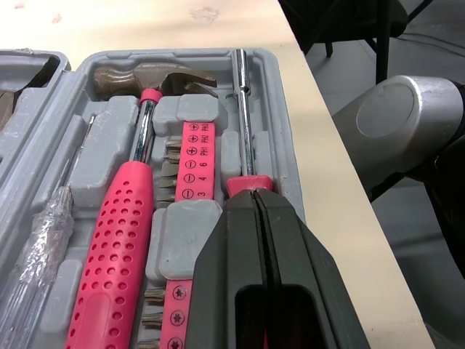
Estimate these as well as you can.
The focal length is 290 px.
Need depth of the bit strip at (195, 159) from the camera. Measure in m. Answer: The depth is 0.120 m.
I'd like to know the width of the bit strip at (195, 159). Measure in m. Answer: That'd be about 0.014 m.
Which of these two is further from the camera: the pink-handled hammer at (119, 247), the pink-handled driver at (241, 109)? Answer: Looks like the pink-handled driver.
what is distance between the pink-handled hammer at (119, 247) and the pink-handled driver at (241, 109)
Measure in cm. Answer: About 8.2 cm, straight-line.
